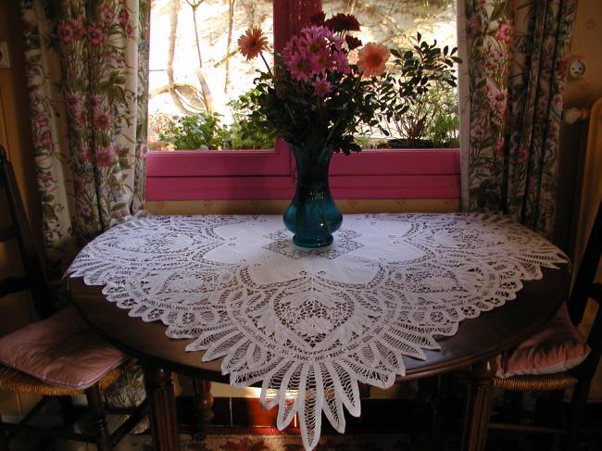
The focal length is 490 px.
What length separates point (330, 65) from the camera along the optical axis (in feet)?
3.55

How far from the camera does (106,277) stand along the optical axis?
3.75 ft

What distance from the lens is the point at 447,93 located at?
1715mm

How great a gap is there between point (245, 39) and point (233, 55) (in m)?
0.59

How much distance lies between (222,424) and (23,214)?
1.05 metres

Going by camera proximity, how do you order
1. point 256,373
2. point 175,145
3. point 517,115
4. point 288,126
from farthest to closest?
point 175,145
point 517,115
point 288,126
point 256,373

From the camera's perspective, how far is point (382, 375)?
30.5 inches

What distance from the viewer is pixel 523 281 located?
1.09 metres

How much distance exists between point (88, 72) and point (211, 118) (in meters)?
0.44

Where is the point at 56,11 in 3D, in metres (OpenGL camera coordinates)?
(-0.72, 0.62, -1.43)

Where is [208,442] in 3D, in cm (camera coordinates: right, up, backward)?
(-34, -80, -180)

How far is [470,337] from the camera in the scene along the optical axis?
88 centimetres

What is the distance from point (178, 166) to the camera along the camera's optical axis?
173 centimetres

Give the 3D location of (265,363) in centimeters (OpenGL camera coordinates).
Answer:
(-6, -23, -80)

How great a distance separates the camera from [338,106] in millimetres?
1128

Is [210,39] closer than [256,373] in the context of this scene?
No

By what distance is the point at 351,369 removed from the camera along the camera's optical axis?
780mm

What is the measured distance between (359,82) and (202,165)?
2.54 ft

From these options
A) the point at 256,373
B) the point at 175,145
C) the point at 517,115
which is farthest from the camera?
the point at 175,145

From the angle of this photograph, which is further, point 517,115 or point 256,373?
point 517,115

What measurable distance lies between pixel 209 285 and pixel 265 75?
528mm

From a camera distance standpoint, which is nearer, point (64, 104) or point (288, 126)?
point (288, 126)

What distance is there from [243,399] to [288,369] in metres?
1.19
